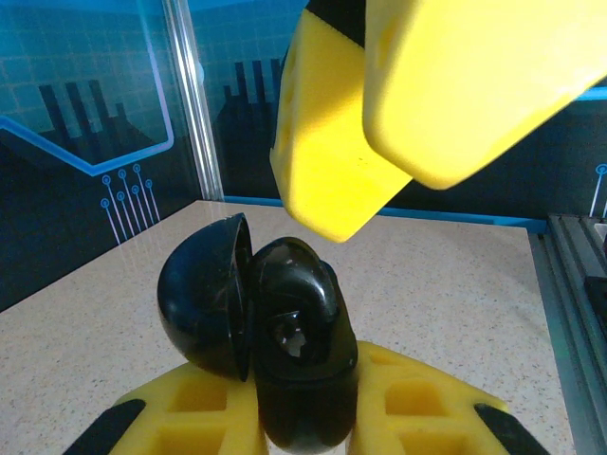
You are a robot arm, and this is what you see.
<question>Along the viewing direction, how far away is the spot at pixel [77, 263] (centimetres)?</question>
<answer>Approx. 63.9 centimetres</answer>
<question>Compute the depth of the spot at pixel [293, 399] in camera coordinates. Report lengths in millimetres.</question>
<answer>Approx. 61 millimetres</answer>
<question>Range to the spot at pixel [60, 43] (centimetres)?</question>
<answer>Approx. 58.4 centimetres</answer>
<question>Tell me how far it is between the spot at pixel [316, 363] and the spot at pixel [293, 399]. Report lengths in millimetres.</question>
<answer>Approx. 7 millimetres</answer>
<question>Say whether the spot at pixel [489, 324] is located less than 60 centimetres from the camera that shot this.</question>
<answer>Yes</answer>
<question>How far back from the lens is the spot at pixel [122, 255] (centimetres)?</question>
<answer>Approx. 66.7 centimetres</answer>
